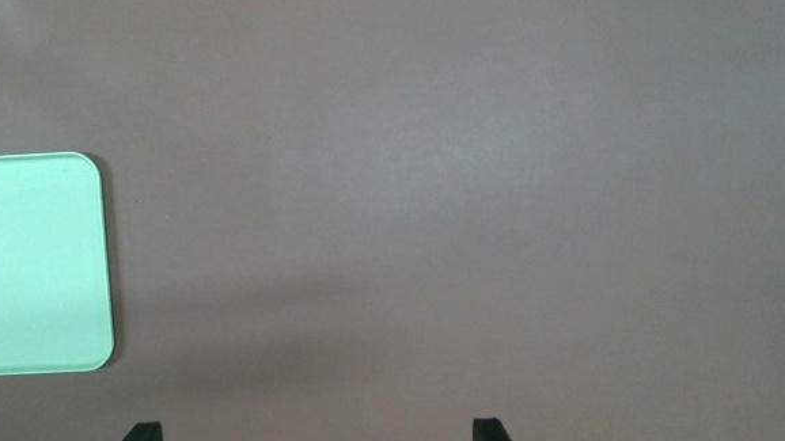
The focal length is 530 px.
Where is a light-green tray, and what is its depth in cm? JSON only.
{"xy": [14, 301], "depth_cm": 63.8}
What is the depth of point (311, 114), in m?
0.622
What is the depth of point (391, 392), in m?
0.641
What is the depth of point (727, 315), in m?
0.625
